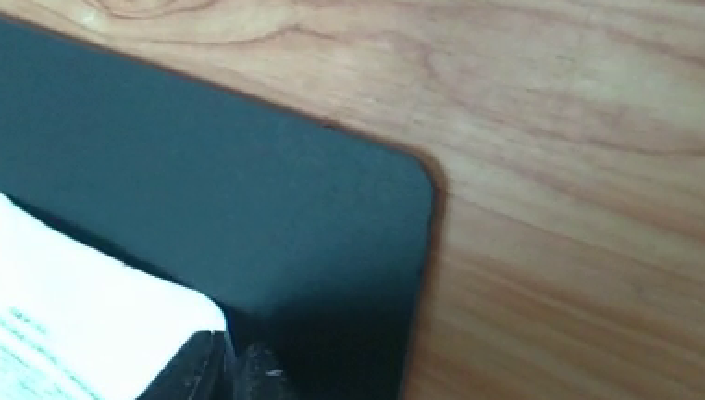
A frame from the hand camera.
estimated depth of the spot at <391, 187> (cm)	12.3
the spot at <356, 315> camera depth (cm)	13.4
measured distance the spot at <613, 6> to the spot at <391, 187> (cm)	4.1
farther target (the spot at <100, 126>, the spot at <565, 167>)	spot at <100, 126>
